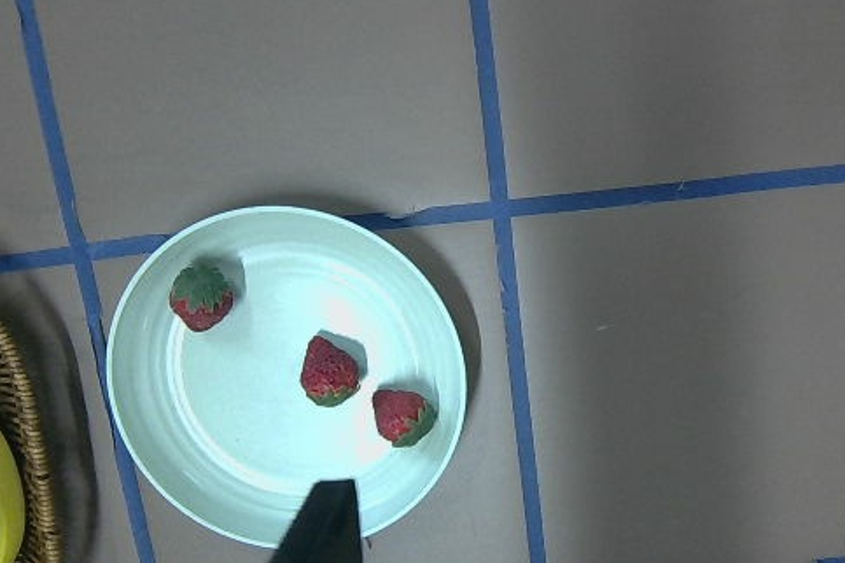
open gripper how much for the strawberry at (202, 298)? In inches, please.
Looks like 1.2 inches.
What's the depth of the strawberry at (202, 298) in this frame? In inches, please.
The strawberry at (202, 298) sits about 17.2 inches away.
